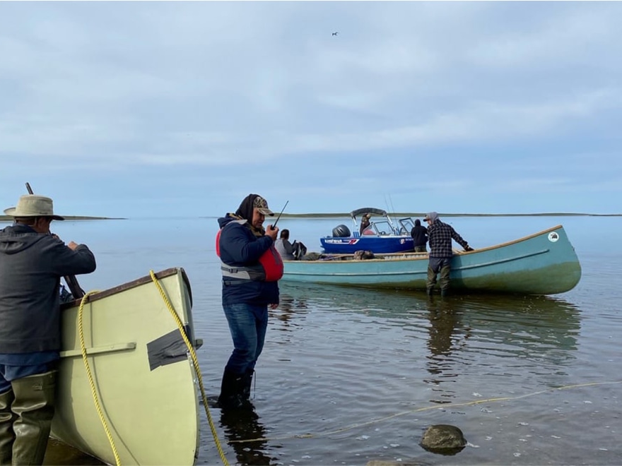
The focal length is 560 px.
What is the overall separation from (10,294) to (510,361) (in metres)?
6.84

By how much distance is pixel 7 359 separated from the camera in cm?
395

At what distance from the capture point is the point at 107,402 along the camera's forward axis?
428 cm

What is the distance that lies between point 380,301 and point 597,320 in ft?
17.5

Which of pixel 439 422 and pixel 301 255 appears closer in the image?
pixel 439 422

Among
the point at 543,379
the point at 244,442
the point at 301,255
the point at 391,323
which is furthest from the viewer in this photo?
the point at 301,255

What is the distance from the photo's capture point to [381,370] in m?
7.89

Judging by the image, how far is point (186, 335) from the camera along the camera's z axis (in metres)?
4.03

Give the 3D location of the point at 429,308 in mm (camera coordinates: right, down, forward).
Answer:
(2840, 1823, 13449)

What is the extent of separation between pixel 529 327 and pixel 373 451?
22.4 ft

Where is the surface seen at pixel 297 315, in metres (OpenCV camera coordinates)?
(-0.32, 1.95, 13.20)

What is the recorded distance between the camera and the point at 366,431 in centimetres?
562

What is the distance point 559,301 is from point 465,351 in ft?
21.2

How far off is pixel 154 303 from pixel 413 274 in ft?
41.3

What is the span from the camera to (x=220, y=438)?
5.46 meters

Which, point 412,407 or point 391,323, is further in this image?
point 391,323

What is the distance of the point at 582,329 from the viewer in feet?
34.8

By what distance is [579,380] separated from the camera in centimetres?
715

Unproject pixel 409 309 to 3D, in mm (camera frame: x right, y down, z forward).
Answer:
(2375, 1846, 13498)

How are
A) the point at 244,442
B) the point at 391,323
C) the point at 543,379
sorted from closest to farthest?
the point at 244,442 → the point at 543,379 → the point at 391,323

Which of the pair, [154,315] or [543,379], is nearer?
[154,315]

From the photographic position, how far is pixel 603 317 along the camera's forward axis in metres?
11.9

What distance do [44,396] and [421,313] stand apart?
9847mm
